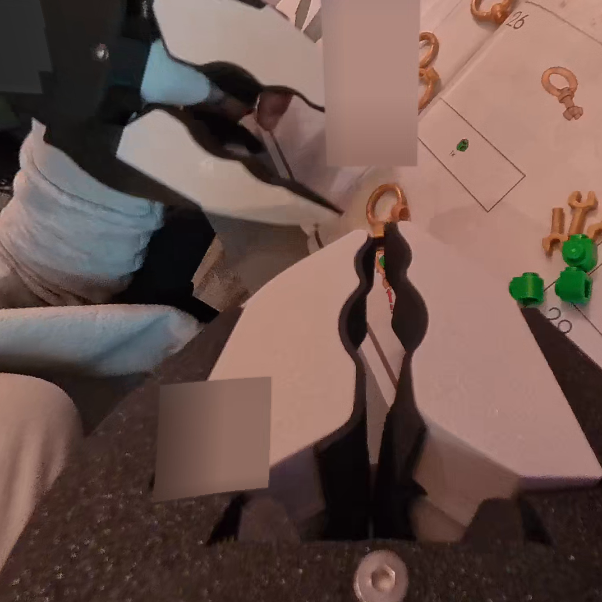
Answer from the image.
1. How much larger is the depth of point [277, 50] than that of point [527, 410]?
9.2 centimeters
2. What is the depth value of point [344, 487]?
15.0 centimeters
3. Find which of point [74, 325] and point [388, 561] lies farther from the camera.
point [74, 325]
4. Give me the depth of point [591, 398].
6.9 centimeters
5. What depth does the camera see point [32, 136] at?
31.7 centimeters
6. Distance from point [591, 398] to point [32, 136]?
34.8 centimeters
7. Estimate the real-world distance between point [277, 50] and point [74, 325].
28.7 centimeters
